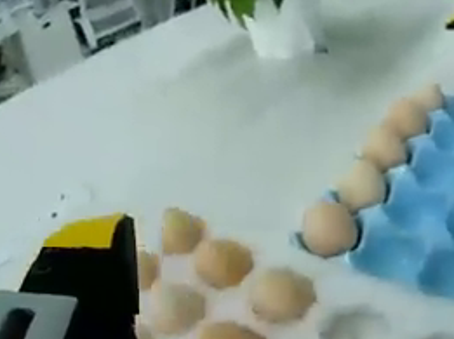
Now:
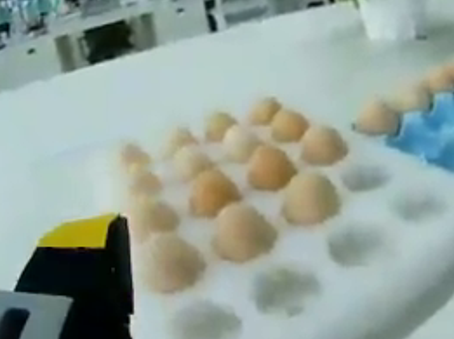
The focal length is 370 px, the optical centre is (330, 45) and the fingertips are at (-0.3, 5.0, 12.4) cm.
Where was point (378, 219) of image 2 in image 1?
out of view
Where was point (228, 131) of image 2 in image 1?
[153, 280]
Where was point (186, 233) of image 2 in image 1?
out of view
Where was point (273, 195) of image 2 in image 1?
out of view
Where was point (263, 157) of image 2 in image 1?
[208, 335]
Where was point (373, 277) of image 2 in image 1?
out of view
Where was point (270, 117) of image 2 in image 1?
[189, 247]
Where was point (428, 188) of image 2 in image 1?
[437, 331]
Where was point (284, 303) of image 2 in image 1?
out of view
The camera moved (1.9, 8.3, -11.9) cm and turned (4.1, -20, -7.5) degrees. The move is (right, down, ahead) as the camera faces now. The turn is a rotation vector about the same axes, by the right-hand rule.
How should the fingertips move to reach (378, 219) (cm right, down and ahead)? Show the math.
Same point in image 1: out of view, so can't triangulate
Estimated depth ≈ 21.4 cm
Right of the camera ≈ 3.0 cm
Down from the camera ≈ 11.0 cm
Offset = (right, down, depth) - fingertips = (3.0, 11.0, 21.4) - (-0.3, 5.0, 12.4) = (3.3, 6.0, 9.0) cm
Is that point where the fingertips would close? no
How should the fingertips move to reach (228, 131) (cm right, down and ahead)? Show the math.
Same point in image 1: (153, 280)
Lens distortion: too large to triangulate
Estimated depth ≈ 31.7 cm
Right of the camera ≈ -9.2 cm
Down from the camera ≈ 7.7 cm
Offset = (right, down, depth) - fingertips = (-9.2, 7.7, 31.7) - (-0.3, 5.0, 12.4) = (-8.9, 2.7, 19.3) cm
Is that point where the fingertips would close? no
